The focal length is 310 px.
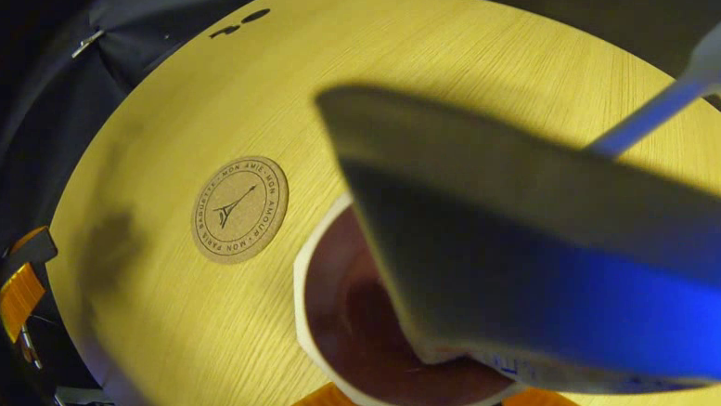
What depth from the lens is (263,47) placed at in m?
0.322

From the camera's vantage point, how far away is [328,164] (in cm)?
20.7

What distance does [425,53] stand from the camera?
0.244 metres

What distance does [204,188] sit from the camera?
23.0 centimetres

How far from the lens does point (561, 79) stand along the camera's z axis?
201 millimetres

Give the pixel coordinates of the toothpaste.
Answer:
(574, 281)

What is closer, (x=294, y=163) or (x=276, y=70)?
(x=294, y=163)

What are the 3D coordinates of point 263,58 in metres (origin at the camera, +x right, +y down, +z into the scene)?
(-0.125, -0.195, 0.306)

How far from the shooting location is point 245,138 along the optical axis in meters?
0.242

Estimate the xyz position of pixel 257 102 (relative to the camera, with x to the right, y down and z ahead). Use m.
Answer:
(-0.103, -0.109, 0.262)

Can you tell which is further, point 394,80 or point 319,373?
point 394,80

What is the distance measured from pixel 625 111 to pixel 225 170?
0.348 m

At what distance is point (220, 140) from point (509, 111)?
247 mm

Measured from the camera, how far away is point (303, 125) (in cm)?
23.1

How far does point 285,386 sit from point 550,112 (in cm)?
28.6

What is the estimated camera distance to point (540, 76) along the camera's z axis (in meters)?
0.206

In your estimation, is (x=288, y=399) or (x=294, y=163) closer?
(x=288, y=399)

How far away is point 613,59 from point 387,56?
25.1 centimetres
